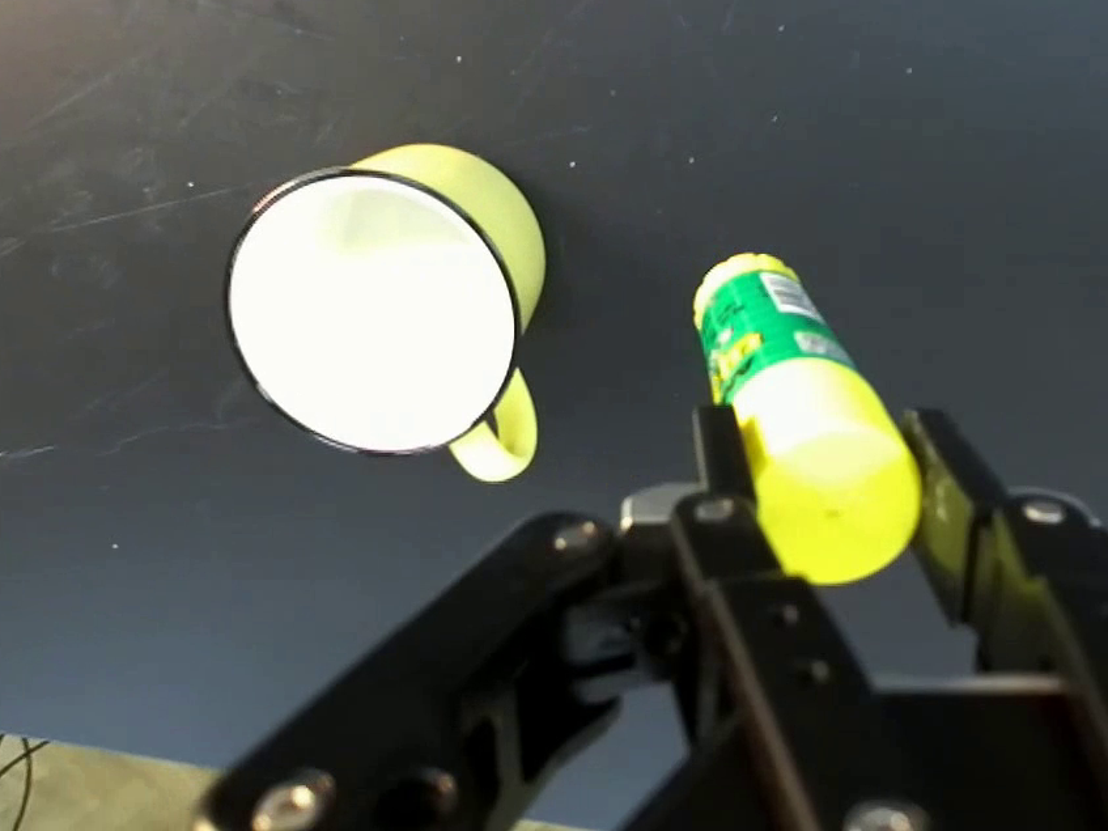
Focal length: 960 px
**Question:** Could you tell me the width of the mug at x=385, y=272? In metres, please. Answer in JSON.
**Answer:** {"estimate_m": 0.097}

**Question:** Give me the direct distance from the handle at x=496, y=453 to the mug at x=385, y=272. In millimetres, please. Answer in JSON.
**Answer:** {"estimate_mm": 119}

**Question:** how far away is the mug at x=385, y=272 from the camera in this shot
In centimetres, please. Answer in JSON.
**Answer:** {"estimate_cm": 30.1}

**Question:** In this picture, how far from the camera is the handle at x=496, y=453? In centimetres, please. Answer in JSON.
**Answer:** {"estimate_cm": 39.9}

